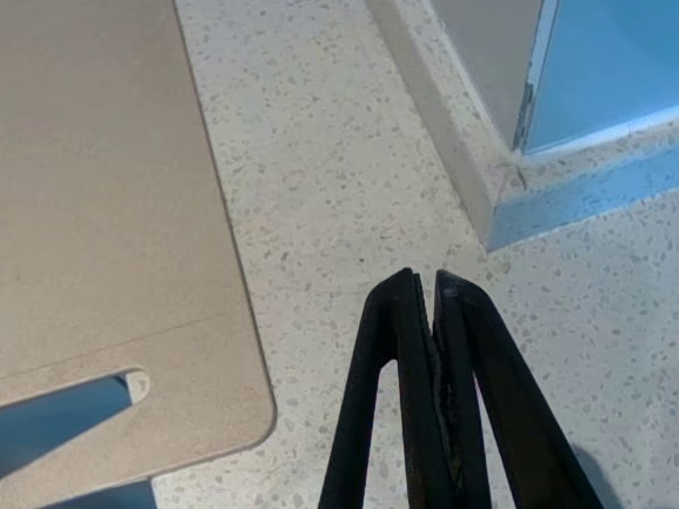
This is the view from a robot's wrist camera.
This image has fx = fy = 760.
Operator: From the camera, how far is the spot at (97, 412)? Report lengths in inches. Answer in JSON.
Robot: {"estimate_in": 13}
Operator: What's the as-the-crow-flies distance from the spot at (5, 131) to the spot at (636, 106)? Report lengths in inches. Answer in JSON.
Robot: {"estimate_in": 12}
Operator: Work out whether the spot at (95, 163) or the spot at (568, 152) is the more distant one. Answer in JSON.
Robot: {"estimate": "spot at (95, 163)"}
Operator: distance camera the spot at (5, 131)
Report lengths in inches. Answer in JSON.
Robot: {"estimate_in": 16}
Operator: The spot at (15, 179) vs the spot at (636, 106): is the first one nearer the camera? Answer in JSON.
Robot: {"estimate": false}
